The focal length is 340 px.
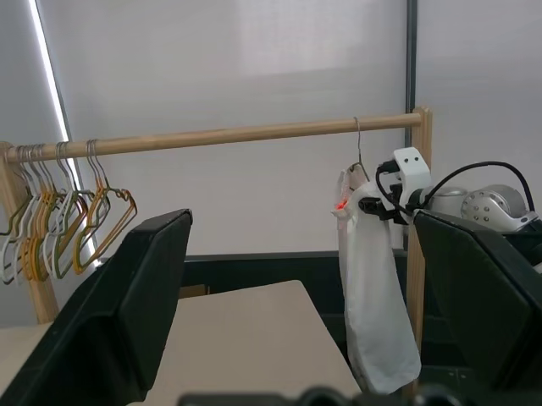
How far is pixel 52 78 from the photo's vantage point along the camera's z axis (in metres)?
1.202

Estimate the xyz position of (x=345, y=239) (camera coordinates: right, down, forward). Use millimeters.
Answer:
(133, 65, 600)

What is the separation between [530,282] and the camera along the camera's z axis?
0.064 m

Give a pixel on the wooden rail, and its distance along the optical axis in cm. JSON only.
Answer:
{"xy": [220, 134], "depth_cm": 66.1}

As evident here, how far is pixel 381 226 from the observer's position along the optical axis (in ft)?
1.914

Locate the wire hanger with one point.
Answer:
(360, 161)

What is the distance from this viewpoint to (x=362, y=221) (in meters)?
0.580

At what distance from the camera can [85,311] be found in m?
0.060

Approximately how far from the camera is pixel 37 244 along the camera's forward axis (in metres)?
0.537

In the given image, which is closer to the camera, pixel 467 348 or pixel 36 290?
pixel 467 348

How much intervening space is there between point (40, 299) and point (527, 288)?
77.2 cm

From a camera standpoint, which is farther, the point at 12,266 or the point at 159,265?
the point at 12,266

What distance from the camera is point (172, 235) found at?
85mm

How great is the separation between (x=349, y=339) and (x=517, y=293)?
0.610 m

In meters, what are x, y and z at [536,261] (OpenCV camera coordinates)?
(0.287, 0.063, 0.356)

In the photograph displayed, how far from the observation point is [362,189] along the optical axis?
1.872 ft

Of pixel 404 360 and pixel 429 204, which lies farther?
pixel 404 360

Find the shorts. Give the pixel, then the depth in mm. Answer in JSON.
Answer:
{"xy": [372, 288], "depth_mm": 596}

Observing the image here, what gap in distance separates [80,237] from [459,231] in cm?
62.4

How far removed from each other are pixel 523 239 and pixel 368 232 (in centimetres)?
25.2
